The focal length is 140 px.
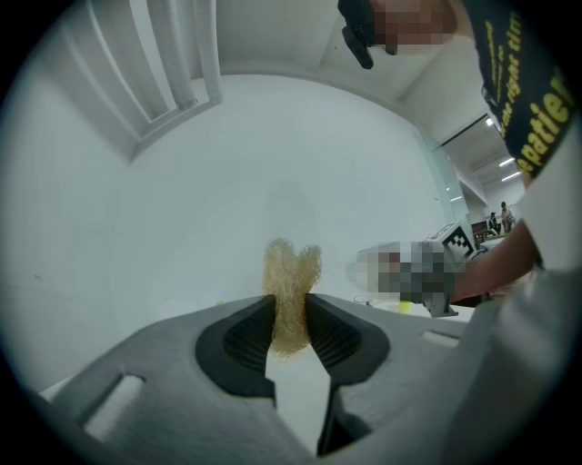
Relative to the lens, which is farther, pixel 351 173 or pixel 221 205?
pixel 351 173

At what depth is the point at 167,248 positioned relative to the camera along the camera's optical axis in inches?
18.61

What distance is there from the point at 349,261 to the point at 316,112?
99.1 cm

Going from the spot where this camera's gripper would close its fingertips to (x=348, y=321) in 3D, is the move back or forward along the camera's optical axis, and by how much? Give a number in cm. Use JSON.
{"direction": "back", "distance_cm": 4.8}

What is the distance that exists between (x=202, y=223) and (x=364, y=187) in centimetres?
84.1

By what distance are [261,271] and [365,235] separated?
52.8 centimetres

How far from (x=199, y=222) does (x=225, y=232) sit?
12.4 cm

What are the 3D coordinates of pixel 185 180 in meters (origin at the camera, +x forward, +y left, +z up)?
(0.540, 0.500, 0.240)

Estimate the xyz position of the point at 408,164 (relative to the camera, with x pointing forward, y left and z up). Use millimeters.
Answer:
(872, -991, 552)

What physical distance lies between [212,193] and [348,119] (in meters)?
1.077

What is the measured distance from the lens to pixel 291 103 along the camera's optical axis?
0.758 m

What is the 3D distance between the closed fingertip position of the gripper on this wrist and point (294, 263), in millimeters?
28

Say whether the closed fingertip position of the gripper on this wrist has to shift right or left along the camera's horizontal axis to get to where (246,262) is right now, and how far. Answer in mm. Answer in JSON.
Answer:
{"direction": "left", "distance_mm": 181}

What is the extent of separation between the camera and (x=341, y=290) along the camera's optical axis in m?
0.572

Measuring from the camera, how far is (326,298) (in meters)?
0.100

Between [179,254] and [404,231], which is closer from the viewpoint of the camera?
[179,254]

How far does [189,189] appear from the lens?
21.15 inches

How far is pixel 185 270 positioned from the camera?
474 millimetres

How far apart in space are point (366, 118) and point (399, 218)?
89.9 centimetres

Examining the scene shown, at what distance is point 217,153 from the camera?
0.594 m

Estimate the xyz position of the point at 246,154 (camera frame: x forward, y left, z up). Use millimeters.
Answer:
(618, 215, 378)

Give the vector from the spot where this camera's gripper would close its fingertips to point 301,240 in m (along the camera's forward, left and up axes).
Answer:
(0.476, -0.040, 0.012)

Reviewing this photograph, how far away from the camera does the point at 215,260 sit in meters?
0.506

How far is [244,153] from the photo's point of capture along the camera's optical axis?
618 mm

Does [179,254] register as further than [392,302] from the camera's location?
No

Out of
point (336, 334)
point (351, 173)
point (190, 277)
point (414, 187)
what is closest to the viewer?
point (336, 334)

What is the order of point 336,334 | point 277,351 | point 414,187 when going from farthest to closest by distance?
point 414,187 → point 277,351 → point 336,334
